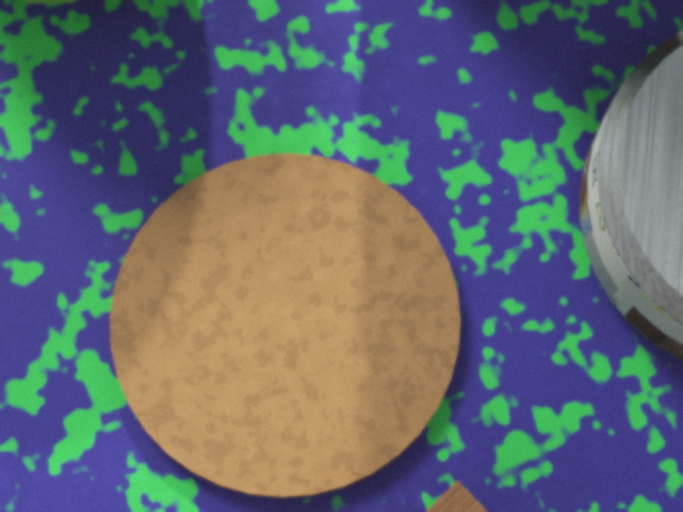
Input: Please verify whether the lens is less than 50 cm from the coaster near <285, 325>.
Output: yep
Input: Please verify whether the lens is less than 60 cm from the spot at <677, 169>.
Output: yep
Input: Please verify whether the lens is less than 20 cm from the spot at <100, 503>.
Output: nope
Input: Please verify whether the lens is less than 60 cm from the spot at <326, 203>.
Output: yep
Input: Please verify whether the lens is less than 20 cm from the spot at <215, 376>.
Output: nope
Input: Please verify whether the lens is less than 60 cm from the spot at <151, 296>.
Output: yep
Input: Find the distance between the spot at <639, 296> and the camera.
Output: 33.6 cm
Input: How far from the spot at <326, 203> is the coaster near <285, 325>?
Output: 3.3 cm
